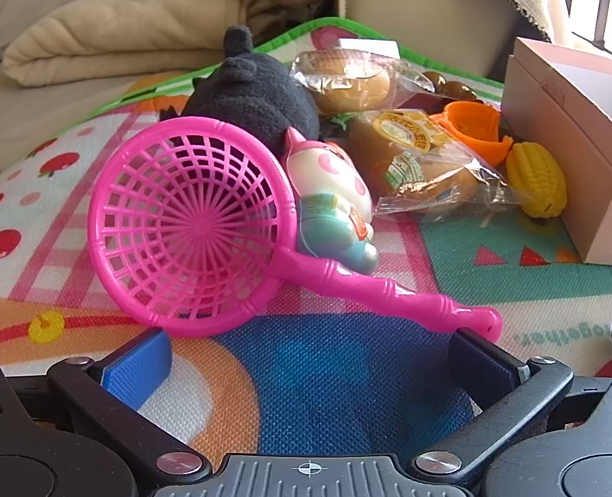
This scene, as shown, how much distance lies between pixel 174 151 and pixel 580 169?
0.196 metres

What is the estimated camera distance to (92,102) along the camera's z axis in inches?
21.29

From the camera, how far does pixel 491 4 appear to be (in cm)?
37.0

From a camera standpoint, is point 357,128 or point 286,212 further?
point 357,128

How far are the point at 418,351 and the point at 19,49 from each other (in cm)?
77.1

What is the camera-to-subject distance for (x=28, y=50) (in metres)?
0.576

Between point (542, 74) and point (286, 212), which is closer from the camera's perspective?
point (286, 212)

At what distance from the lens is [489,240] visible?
0.206m

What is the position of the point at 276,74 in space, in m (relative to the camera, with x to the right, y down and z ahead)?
(-0.015, -0.088, 0.210)

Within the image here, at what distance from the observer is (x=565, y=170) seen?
0.213 meters

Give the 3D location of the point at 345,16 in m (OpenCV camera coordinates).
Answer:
(0.041, -0.236, 0.403)

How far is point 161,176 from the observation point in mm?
174

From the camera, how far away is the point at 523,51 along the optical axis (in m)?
0.279

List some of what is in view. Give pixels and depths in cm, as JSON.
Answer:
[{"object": "toy corn cob", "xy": [537, 179], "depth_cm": 20.4}, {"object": "pink toy strainer", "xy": [190, 229], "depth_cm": 18.3}, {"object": "pig figurine", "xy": [337, 200], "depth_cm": 16.5}, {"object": "play mat", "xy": [325, 370], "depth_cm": 15.2}, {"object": "black plush toy", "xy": [254, 100], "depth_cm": 19.3}]

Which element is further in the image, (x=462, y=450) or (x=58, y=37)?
(x=58, y=37)

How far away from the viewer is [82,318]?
0.165 meters

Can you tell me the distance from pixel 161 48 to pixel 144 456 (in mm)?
643

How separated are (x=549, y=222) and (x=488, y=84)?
0.780ft
